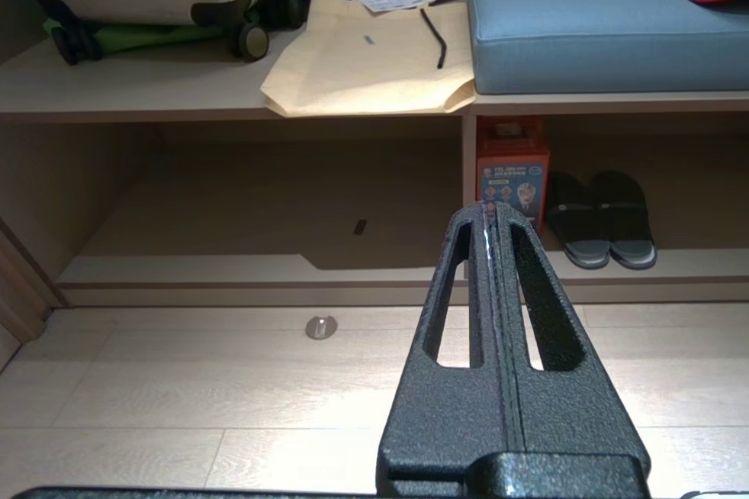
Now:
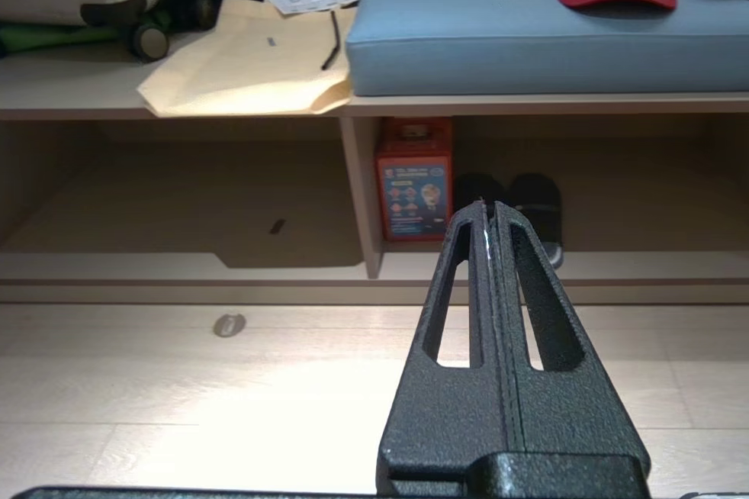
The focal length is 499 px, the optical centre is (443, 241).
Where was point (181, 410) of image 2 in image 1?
[289, 414]
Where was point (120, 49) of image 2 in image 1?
[219, 49]
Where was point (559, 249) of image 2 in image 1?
[652, 247]
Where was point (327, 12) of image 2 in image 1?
[415, 10]
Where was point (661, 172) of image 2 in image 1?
[738, 169]
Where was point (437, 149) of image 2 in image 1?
[536, 148]
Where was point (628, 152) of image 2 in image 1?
[702, 149]
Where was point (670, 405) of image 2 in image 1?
out of view
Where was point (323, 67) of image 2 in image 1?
[438, 65]
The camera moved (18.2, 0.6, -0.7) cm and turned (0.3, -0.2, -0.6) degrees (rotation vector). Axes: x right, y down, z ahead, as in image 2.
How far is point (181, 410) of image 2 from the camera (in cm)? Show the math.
Same point in image 1: (289, 414)
Lens distortion: small
Without the rotation = (289, 414) rotated by (-0.3, 0.2, 0.6) degrees = (289, 415)
Parallax in x = 289 - 181 = 108 px
Pixels from centre = 289 - 443 = -154 px
Depth = (focal length · move right - pixels from centre · move ahead) / parallax = (499 · 18.2 - (-154) · (-0.7)) / 108 = (9081.8 - 107.8) / 108 = 8974 / 108 = 83.1 cm
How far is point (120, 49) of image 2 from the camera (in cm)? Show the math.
Same point in image 1: (219, 49)
Lens distortion: small
Without the rotation = (219, 49) rotated by (-0.3, 0.2, 0.6) degrees = (224, 50)
Parallax in x = 224 - 120 = 104 px
Pixels from centre = 224 - 443 = -219 px
Depth = (focal length · move right - pixels from centre · move ahead) / parallax = (499 · 18.2 - (-219) · (-0.7)) / 104 = (9081.8 - 153.3) / 104 = 8928.5 / 104 = 85.9 cm
